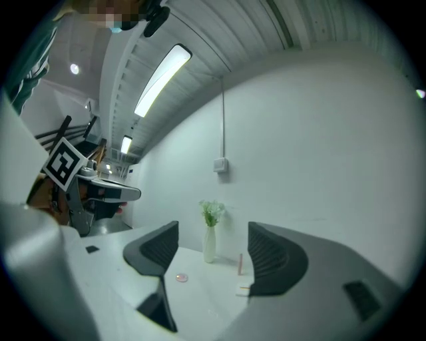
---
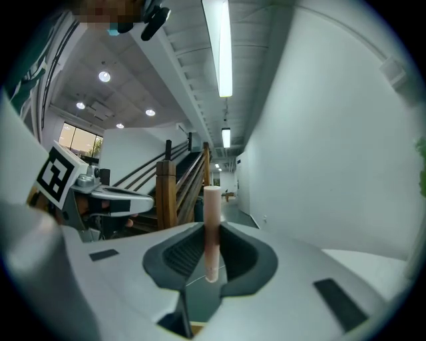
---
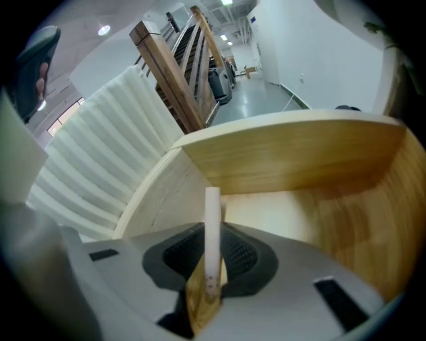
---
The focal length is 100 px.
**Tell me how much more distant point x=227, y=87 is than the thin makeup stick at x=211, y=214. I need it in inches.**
63.6 inches.

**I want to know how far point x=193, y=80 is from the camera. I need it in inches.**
35.5 inches.

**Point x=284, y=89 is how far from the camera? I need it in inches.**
58.0 inches.

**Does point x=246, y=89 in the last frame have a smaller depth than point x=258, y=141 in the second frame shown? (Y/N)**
N.

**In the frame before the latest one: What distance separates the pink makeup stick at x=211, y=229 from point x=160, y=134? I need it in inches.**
142.4 inches.

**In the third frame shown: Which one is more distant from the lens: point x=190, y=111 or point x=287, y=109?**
Point x=287, y=109.

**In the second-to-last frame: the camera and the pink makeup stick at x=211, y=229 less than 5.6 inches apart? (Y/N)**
Y.

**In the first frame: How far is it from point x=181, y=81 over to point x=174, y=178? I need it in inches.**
52.1 inches.

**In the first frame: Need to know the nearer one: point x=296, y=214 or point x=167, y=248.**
Point x=167, y=248.

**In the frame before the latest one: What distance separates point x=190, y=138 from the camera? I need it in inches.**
198.3 inches.

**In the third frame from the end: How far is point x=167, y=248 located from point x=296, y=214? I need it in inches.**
19.8 inches.

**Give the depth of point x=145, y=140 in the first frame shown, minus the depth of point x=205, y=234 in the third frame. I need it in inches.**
94.3 inches.

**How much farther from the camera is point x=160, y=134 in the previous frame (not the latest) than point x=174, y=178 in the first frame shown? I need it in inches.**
75.1 inches.

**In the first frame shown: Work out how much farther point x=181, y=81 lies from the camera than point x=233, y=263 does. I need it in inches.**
25.3 inches.

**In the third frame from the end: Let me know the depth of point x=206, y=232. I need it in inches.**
19.3 inches.

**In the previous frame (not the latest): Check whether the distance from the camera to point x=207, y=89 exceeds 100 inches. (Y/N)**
N.

